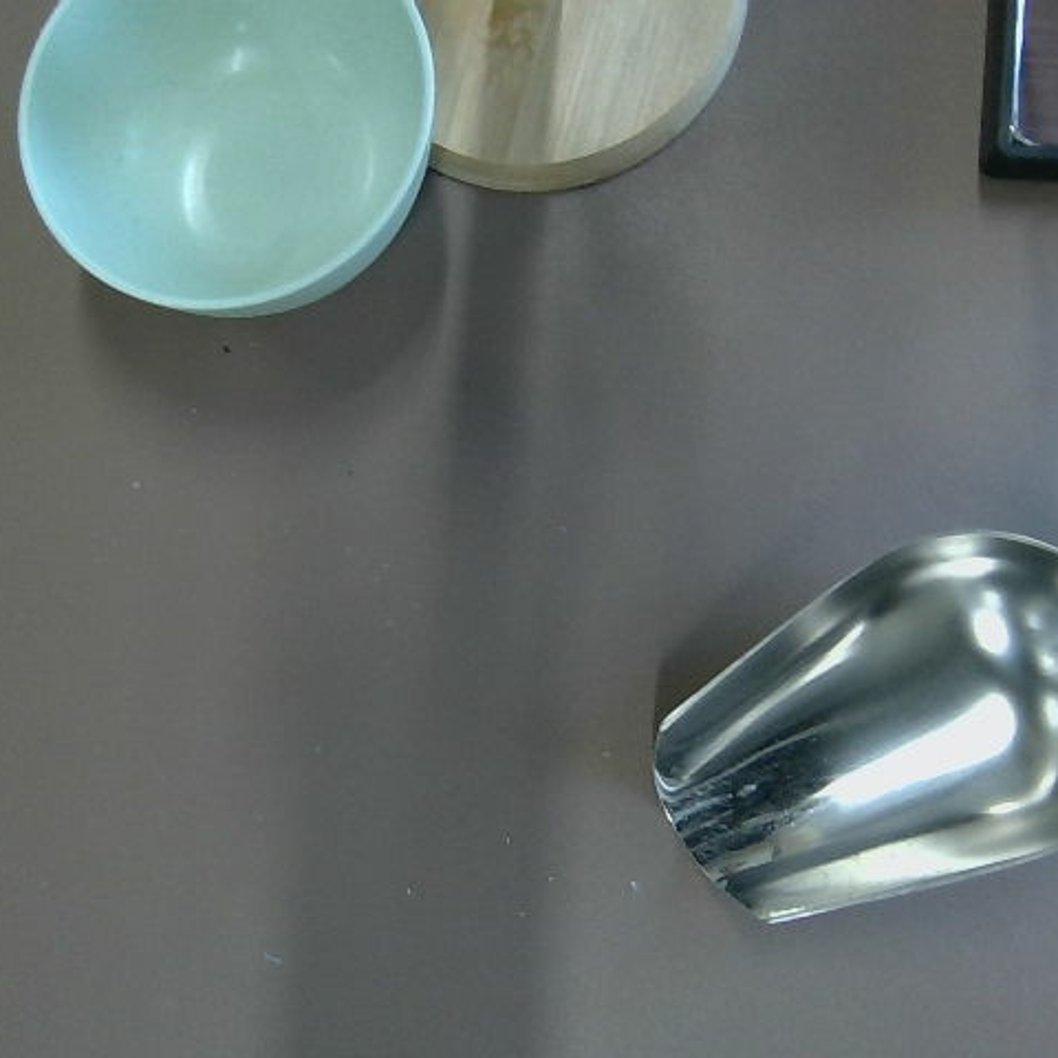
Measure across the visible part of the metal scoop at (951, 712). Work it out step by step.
Physical span ~ 9.8 cm
Edge pixels: (905, 548), (996, 868)
Span in the image = sqrt((996 - 905)**2 + (868 - 548)**2) = 333 px
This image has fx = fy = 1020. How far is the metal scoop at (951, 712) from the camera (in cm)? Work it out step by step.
Depth = focal length * physical span / span in the image = 1020 * 9.8 / 333 = 30.0 cm
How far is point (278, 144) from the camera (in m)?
0.364
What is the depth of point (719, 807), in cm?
32.2
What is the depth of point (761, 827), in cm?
31.7
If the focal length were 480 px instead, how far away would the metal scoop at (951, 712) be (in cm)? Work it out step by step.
Depth = focal length * physical span / span in the image = 480 * 9.8 / 333 = 14.1 cm
